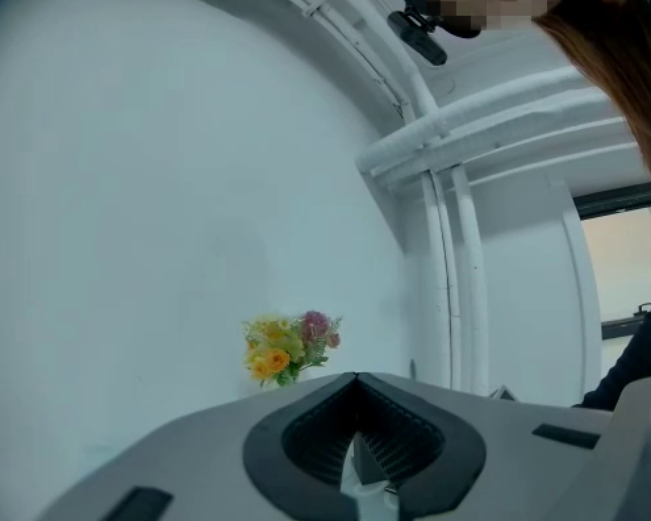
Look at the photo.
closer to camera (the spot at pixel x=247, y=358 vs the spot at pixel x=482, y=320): The spot at pixel x=247, y=358
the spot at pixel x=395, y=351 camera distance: 105 cm
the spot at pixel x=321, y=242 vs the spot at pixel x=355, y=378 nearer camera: The spot at pixel x=355, y=378
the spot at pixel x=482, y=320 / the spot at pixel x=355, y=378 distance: 97 cm
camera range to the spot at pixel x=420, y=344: 114 cm
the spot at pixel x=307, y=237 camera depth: 80 cm
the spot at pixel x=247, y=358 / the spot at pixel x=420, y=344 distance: 116 cm
